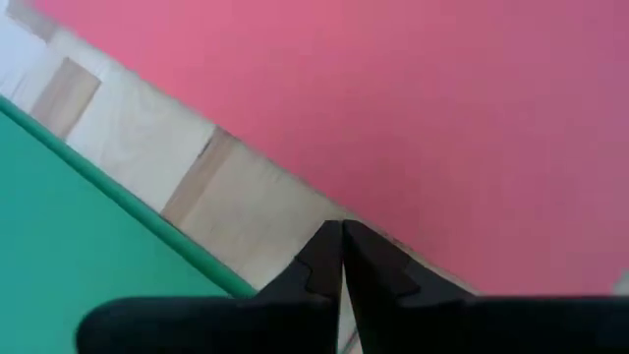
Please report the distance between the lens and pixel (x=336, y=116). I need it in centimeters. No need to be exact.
10 centimeters
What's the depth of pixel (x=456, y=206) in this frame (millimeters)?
101 millimeters
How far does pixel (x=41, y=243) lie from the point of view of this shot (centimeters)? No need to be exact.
11 centimeters
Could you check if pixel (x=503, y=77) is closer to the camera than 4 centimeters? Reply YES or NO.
NO
